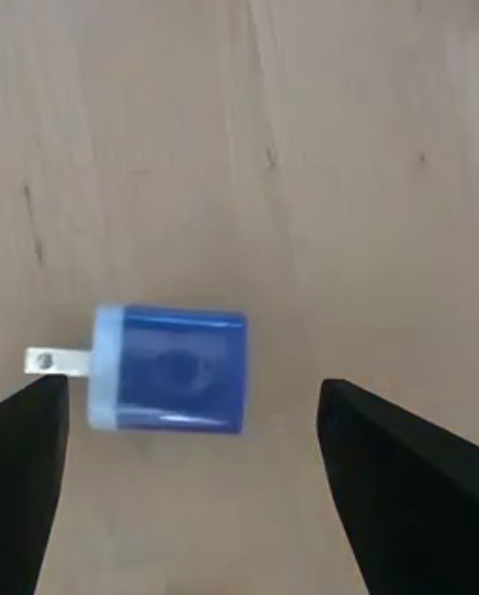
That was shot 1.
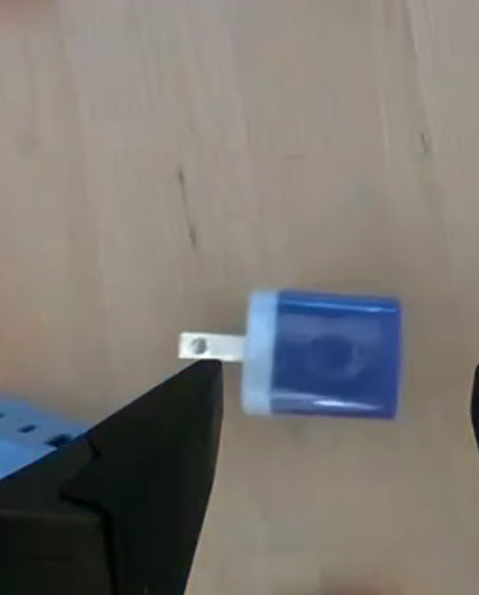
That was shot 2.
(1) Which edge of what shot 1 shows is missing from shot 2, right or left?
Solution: right
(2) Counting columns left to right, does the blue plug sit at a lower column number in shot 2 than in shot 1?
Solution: no
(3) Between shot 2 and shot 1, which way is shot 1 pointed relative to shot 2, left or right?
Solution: right
